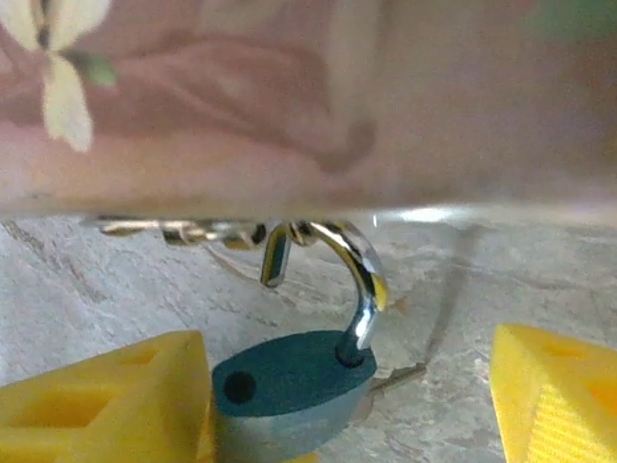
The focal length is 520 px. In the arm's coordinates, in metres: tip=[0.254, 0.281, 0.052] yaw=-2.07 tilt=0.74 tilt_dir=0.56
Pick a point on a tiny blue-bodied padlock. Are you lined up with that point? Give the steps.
Tiny blue-bodied padlock: at (282, 398)
Spot straight below the gripper: (349, 354)
Gap right in the image ≈ -0.003 m
Gap up in the image ≈ -0.004 m
Image right, in the arm's axes = (cos(yaw), sin(yaw)) = (cos(-2.07), sin(-2.07)) = (-0.479, -0.878)
Image up, in the arm's axes = (-sin(yaw), cos(yaw)) = (0.878, -0.479)
Move = gap right × image right + gap up × image up = -0.003 × (-0.479, -0.878) + (-0.004) × (0.878, -0.479) = (-0.002, 0.005) m
Target = tip + move = (0.254, 0.281) + (-0.002, 0.005) = (0.252, 0.286) m
Length of the move = √((-0.002)² + 0.005²) = 0.005 m
Lined up (within 0.02 m)? 0.005 < 0.02, so yes
